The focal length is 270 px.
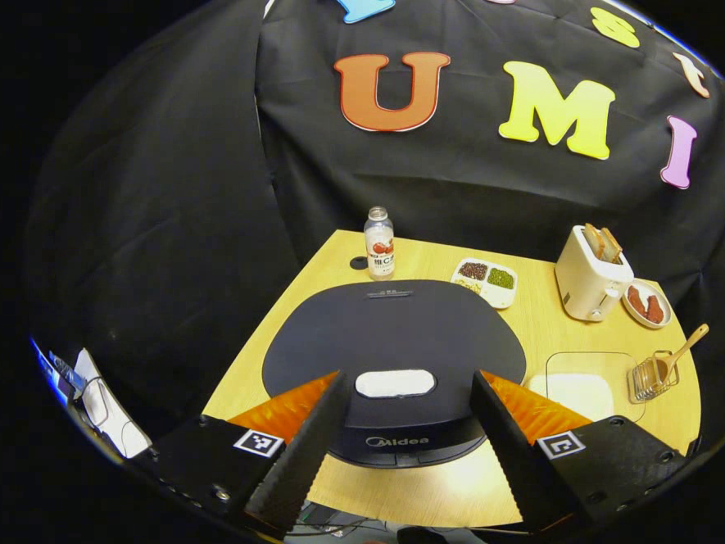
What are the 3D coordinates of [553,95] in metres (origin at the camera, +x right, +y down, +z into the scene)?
(0.438, -0.520, 0.374)

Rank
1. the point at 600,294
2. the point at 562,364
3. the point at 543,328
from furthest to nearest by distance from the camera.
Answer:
the point at 543,328 → the point at 600,294 → the point at 562,364

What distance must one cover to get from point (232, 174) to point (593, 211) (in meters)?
1.080

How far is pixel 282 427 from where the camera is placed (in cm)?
9.0

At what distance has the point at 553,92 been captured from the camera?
369mm

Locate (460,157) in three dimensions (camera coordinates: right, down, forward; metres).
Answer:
(0.245, -0.348, 0.596)

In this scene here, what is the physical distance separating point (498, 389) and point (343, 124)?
767 mm

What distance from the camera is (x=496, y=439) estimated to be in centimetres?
8.4

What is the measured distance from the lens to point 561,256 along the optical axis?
1.664 feet

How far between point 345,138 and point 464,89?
0.360m

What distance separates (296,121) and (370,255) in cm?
53.6

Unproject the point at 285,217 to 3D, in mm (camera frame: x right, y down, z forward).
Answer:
(-286, -219, 905)

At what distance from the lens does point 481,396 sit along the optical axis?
114 mm

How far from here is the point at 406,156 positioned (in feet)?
2.106

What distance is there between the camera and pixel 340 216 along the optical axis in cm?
86.1

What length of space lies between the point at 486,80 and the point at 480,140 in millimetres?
198

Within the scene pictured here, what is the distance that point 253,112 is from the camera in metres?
0.612

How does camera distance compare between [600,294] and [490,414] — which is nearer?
[490,414]

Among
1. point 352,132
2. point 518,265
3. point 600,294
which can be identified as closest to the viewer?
point 600,294

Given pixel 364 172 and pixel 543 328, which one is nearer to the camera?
pixel 543 328

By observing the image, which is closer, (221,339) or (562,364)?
(562,364)

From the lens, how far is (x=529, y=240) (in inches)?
26.20

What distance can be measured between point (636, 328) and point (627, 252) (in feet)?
1.144
